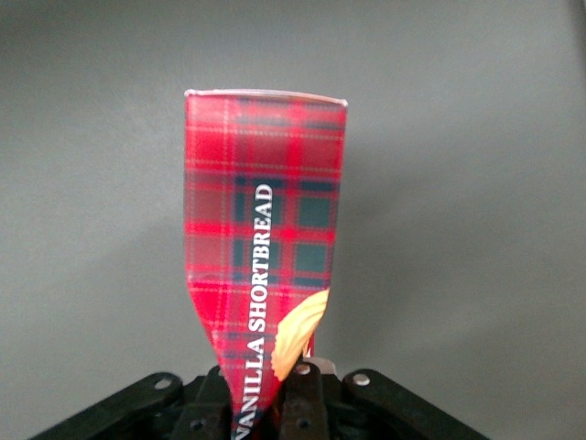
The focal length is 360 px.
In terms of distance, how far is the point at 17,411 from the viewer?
347mm

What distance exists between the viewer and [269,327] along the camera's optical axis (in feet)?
0.30

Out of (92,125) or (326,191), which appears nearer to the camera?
(326,191)

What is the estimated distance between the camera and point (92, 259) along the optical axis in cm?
32.4

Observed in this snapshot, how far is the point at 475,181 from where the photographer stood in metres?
0.32

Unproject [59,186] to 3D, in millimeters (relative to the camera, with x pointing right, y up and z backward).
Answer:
(-209, 34, -312)

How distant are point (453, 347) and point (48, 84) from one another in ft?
1.45

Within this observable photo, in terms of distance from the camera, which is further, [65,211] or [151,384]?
[65,211]

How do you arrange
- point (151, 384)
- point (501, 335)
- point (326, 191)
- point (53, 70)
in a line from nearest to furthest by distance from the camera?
point (326, 191) < point (151, 384) < point (53, 70) < point (501, 335)

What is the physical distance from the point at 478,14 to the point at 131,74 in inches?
11.73

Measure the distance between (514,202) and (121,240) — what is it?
0.36m

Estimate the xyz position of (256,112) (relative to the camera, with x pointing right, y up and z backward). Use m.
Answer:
(-0.009, 0.026, -0.083)

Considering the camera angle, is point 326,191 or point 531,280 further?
point 531,280

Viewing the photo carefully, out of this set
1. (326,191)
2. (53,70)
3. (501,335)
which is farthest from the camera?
(501,335)

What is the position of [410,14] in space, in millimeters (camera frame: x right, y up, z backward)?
(97, 177, -297)

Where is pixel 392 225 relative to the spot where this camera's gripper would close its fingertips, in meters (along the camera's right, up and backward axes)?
(0.101, 0.051, -0.164)

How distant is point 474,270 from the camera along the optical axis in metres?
0.34

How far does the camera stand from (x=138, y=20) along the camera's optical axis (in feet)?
0.96

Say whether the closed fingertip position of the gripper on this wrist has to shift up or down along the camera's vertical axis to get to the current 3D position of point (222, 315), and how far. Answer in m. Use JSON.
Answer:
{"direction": "up", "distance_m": 0.029}

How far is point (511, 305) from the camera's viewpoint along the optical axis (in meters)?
0.34

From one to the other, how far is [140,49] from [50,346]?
28.5cm

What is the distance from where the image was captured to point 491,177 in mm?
322

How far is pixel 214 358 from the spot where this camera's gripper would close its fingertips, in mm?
208

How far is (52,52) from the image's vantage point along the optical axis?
29.4 cm

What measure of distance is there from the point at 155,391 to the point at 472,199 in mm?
309

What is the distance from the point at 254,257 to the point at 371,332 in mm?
285

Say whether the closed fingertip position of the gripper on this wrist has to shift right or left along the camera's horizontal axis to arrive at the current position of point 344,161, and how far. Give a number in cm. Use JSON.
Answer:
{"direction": "right", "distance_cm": 5.6}
